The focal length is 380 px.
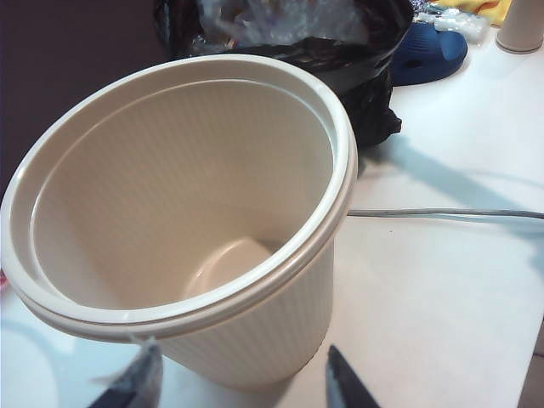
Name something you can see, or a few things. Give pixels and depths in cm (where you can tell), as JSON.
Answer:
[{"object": "pale cup", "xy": [521, 26], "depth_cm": 65.2}, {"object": "grey cable", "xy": [443, 212]}, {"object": "trash can", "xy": [170, 212], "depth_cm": 42.1}, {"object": "dark blue slipper", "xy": [430, 52], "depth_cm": 65.5}]

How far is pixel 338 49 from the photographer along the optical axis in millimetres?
378

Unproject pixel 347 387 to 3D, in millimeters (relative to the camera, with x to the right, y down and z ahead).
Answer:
(14, 38, 81)

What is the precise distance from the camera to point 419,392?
386 millimetres

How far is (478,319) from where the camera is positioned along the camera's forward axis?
1.372 feet

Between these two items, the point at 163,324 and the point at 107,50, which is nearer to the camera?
the point at 163,324

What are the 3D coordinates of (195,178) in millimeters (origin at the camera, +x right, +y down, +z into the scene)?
(-90, -28, 416)

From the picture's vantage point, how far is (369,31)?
0.386 metres

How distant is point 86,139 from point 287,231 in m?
0.241

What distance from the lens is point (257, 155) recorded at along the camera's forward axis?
394mm

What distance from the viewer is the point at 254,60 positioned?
1.067 ft

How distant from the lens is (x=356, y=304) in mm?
451

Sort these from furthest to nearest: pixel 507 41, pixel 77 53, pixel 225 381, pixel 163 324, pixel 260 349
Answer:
pixel 507 41, pixel 77 53, pixel 225 381, pixel 260 349, pixel 163 324

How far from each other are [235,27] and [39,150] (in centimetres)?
24.9

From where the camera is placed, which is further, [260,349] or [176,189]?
[176,189]

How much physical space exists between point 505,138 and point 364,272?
0.303 m

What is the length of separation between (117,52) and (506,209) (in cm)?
63.4

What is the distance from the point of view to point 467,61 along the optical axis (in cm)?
68.7
